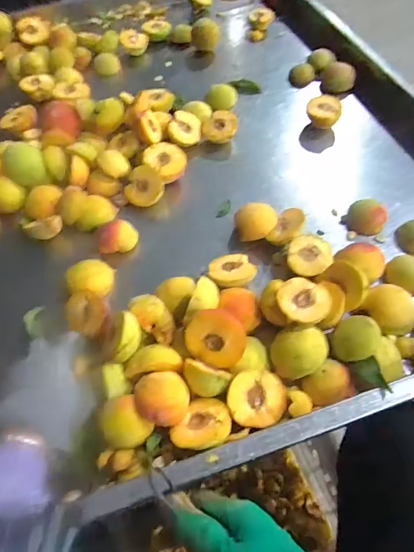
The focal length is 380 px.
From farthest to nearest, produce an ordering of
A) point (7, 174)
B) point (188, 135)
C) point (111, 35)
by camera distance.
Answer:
point (111, 35) → point (188, 135) → point (7, 174)

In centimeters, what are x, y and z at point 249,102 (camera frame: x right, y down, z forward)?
(8.2, -33.5, 74.4)

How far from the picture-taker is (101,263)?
21.04 inches

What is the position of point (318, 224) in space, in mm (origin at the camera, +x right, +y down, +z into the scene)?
(168, -78, 583)

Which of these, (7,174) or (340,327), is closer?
(340,327)

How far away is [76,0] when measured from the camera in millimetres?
1066

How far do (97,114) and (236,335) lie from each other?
45.5 cm

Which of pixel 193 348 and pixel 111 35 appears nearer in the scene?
pixel 193 348

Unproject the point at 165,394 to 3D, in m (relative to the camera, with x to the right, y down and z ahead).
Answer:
(-0.045, 0.126, 0.410)

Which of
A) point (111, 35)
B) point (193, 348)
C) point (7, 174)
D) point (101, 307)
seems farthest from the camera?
point (111, 35)

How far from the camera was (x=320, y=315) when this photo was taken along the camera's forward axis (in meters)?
0.435

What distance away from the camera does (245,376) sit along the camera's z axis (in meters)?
0.413

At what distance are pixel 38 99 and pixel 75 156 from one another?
259 millimetres

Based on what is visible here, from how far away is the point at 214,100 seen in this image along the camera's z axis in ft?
2.399

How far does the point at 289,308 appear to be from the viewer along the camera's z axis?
1.432 feet

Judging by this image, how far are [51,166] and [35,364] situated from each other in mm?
364

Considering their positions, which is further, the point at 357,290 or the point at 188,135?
the point at 188,135

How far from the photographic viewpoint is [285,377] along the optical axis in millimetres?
430

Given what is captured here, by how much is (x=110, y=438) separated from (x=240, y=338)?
0.546 ft

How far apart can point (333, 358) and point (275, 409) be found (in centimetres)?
9.2

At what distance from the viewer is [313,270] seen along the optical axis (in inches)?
19.45

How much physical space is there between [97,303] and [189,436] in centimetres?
19.8

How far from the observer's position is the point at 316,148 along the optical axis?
2.160 ft
